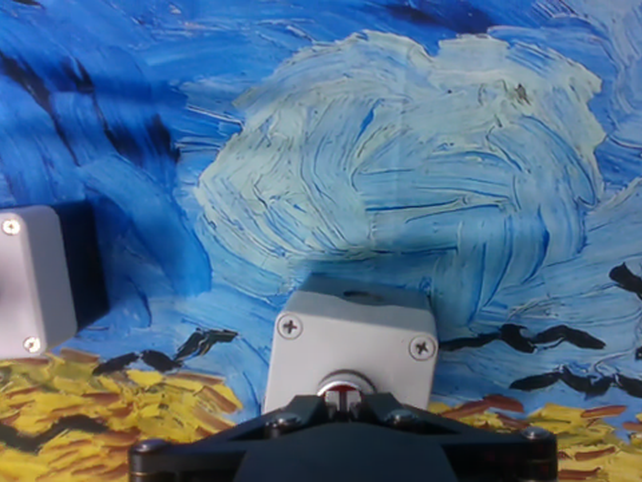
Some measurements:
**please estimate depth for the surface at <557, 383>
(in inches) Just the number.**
13.4

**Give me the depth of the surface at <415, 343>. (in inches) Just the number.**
10.4

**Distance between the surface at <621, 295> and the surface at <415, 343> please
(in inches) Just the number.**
5.6

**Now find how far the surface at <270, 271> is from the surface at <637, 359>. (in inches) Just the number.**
8.4

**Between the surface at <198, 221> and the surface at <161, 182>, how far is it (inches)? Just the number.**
1.2

